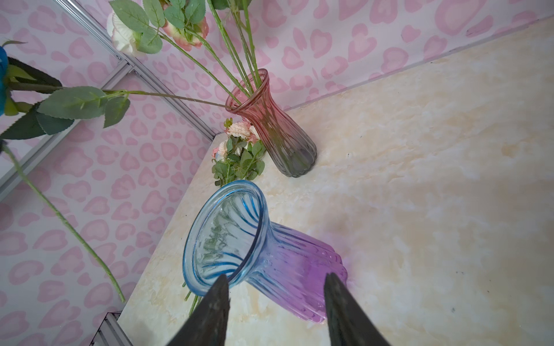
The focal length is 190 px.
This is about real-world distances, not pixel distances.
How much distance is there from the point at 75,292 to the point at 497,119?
107.4cm

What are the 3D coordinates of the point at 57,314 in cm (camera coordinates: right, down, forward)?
(-63.1, 38.0, 55.7)

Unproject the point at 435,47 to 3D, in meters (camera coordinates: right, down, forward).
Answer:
(0.353, -0.262, 0.425)

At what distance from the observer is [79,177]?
2.008ft

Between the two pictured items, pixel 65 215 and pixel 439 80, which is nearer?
pixel 439 80

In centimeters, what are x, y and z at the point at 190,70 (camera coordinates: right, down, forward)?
(-30.5, -35.0, 69.6)

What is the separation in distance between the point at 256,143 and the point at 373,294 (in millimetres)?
455

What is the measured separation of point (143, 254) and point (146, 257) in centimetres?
1.6

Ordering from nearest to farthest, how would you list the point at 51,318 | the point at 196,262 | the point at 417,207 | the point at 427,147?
1. the point at 196,262
2. the point at 417,207
3. the point at 427,147
4. the point at 51,318

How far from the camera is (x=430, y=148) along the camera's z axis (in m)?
0.323

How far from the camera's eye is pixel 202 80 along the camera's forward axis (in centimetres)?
71.7

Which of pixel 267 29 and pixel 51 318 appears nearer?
pixel 267 29

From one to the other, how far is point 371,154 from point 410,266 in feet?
0.643

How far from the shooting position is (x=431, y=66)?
0.410 m

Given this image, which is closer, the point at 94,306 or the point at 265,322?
the point at 265,322

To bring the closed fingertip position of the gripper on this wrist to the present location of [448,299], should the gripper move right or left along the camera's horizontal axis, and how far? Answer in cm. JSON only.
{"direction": "right", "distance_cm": 20.3}

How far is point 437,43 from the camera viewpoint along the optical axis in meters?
0.419

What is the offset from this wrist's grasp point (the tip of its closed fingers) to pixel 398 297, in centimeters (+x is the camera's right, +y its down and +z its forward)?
(16.1, 10.0, 15.6)

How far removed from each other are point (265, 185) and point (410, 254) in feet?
1.107

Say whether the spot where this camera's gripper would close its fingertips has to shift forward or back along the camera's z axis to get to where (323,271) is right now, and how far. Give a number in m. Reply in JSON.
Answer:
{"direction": "forward", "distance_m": 0.148}

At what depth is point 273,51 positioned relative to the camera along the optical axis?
0.549m

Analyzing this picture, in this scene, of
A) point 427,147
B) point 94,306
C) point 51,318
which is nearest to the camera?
point 427,147

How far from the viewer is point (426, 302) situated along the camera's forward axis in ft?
0.765

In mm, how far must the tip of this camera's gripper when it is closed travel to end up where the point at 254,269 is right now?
72

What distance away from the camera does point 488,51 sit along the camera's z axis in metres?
0.354

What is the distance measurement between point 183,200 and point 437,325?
763 mm

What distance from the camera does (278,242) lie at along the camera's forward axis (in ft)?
0.647
